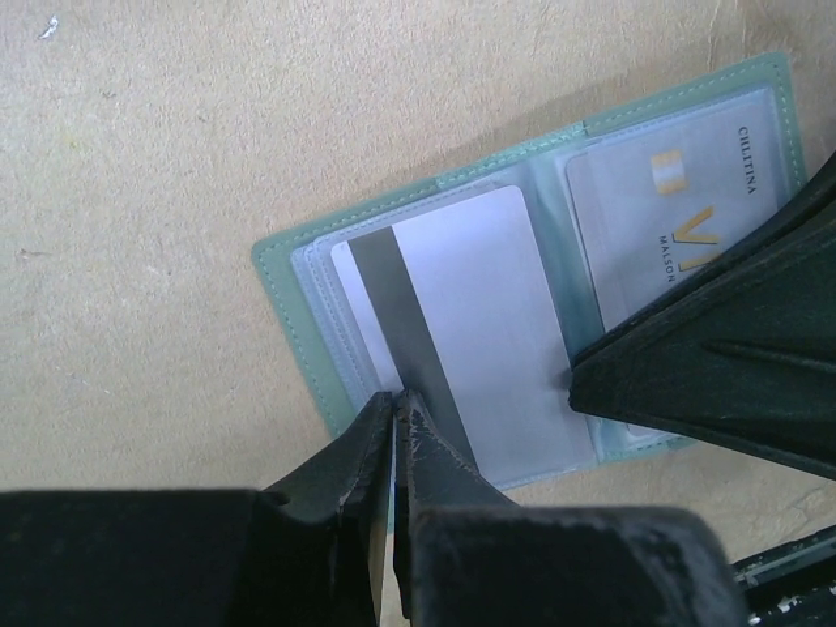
To push the card holder at 584,176 off the nearer of the photo's left and right edges, which side of it do I poke, right or left?
(A) right
(B) left
B

To drop the card holder at 584,176 out of the shot soonest, which way should the camera pan, right or left?
(A) right
(B) left
B

